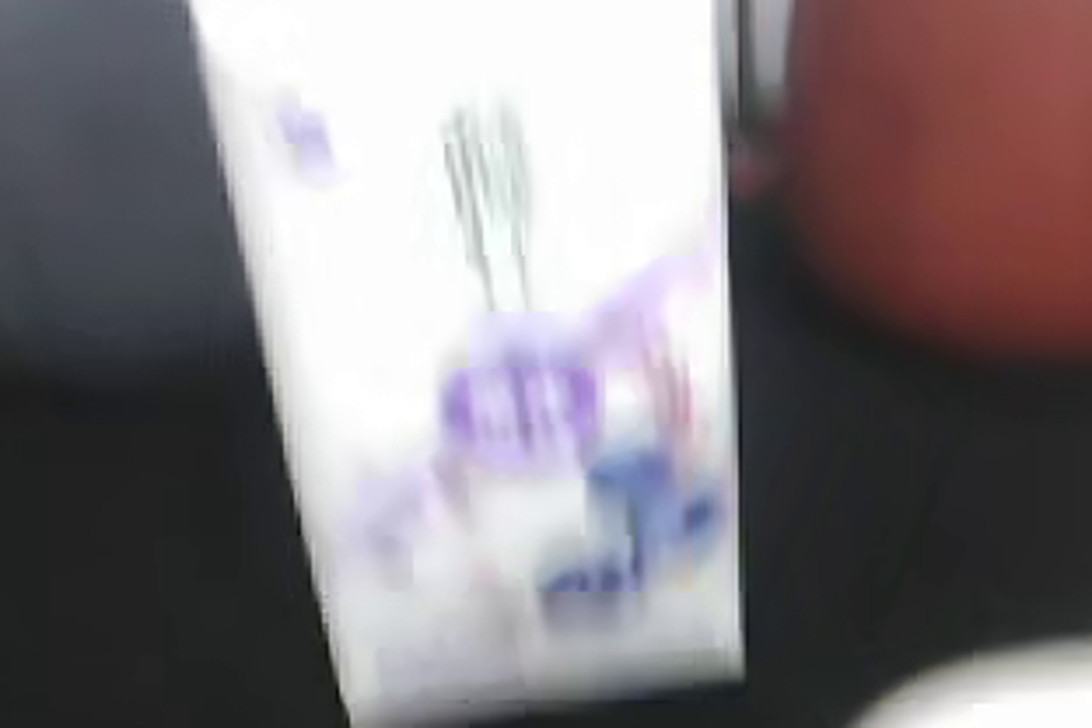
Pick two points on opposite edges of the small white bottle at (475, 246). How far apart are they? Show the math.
Actual span ≈ 5.3 cm
Endpoints: (254, 282), (721, 206)
Span in the image = √((721 − 254)² + (282 − 206)²) = 473 px
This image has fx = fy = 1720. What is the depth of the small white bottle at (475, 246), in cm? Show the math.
Distance = focal length × actual span / span in the image = 1720 × 5.3 / 473 = 19.3 cm
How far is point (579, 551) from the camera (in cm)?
21.5
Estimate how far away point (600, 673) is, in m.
0.226
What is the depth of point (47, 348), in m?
0.284
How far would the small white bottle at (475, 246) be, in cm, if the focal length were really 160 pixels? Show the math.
Distance = focal length × actual span / span in the image = 160 × 5.3 / 473 = 1.8 cm
